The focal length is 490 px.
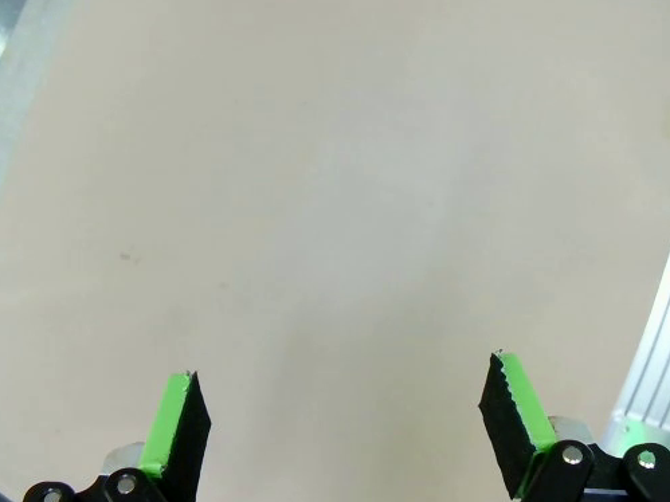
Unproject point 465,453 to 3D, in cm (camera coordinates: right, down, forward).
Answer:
(10.7, 16.3, 36.3)

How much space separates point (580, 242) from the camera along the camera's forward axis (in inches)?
13.94

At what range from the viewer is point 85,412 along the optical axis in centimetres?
39.9

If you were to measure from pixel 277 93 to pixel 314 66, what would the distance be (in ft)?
0.124

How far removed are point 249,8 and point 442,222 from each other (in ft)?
0.802

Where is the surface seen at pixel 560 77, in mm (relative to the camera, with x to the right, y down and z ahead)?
(187, -143, 355)

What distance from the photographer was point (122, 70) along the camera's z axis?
39.5 cm

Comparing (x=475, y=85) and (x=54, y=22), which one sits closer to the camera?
(x=475, y=85)

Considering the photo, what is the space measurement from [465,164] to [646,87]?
187 mm

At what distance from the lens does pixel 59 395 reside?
0.402 m

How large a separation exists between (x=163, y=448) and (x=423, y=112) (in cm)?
32.7

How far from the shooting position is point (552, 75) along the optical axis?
1.167 feet

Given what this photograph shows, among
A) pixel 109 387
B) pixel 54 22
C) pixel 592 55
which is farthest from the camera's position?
pixel 54 22

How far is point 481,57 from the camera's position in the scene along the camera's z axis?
1.187 feet

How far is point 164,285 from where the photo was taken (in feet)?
1.277

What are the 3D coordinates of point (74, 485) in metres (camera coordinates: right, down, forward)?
(-0.260, 0.236, 0.401)

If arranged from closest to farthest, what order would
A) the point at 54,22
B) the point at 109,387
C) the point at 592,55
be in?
the point at 592,55
the point at 109,387
the point at 54,22

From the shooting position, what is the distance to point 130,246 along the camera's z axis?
393 mm

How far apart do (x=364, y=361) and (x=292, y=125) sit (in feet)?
0.639

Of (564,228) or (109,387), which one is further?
(109,387)

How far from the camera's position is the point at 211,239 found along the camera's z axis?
1.264 feet

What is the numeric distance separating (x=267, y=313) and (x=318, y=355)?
0.052 m
